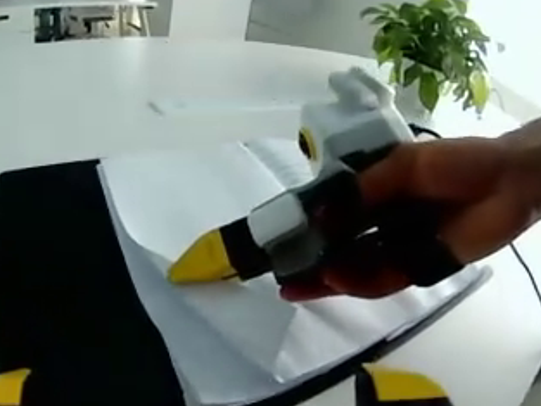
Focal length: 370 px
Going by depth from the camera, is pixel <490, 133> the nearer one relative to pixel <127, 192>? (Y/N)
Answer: N.
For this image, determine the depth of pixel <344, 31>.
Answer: Somewhere near 286.5 centimeters.
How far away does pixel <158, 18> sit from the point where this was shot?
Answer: Pixel <158, 18> sits about 264.1 centimeters away.
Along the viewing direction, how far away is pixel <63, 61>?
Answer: About 67.2 centimeters.
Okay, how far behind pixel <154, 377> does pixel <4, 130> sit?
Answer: 18.9 centimeters farther.
